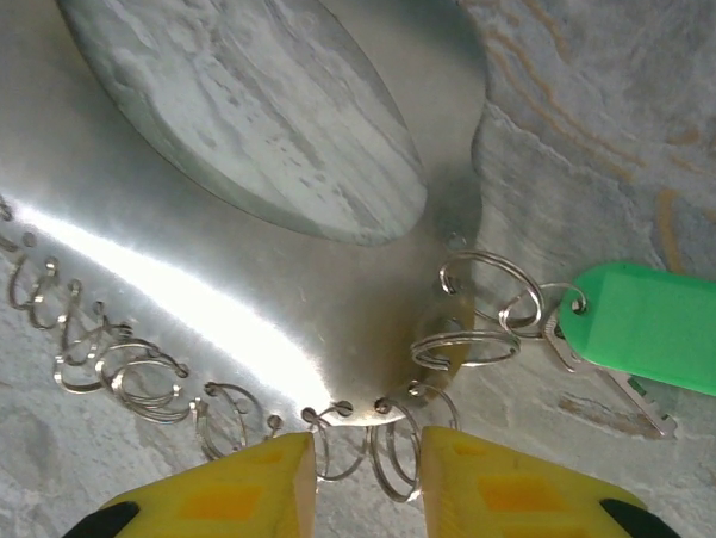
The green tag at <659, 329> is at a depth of 0.092 metres.
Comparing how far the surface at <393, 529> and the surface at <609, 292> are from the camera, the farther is the surface at <393, 529>.
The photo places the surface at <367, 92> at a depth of 0.108 metres.
